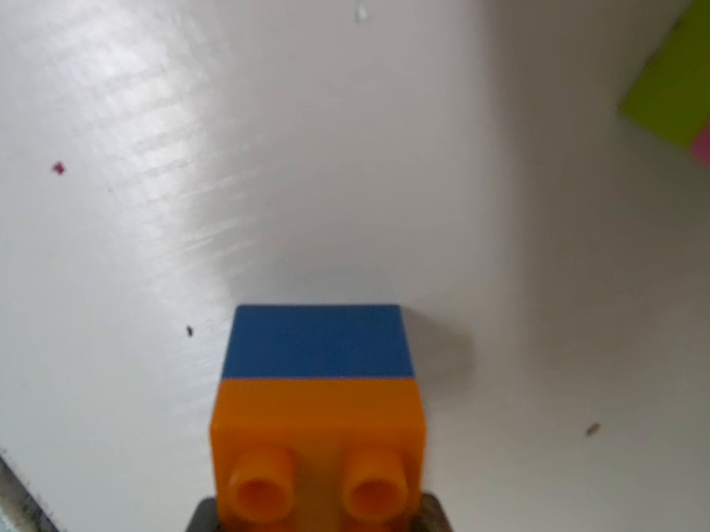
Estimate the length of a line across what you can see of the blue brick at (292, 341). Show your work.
Actual size ≈ 3.2 cm
Edges: (228, 342), (407, 341)
Apparent size = √((407 - 228)² + (342 - 341)²) = 179 px
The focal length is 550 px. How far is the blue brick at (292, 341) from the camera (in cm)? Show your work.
Depth = focal length · actual size / apparent size = 550 · 3.2 / 179 = 9.8 cm
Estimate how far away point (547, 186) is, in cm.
9.7
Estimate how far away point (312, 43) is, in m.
0.086
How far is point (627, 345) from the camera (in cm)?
11.3
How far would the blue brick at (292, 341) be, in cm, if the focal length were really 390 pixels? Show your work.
Depth = focal length · actual size / apparent size = 390 · 3.2 / 179 = 7.0 cm
